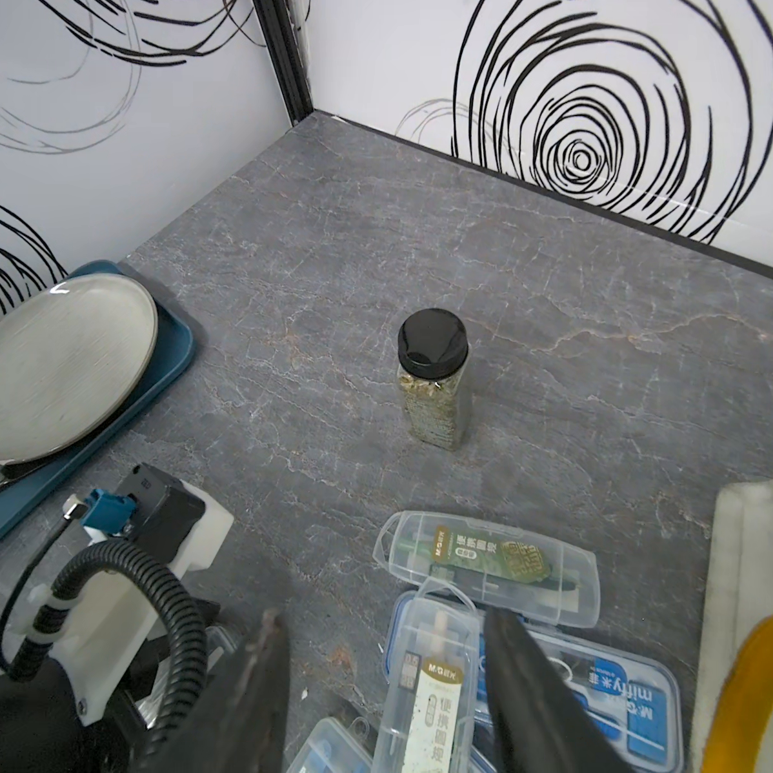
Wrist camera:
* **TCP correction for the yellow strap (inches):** 6 to the right and 3 down
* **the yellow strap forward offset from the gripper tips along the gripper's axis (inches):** 2
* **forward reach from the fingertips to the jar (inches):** 7
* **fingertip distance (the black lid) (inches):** 7
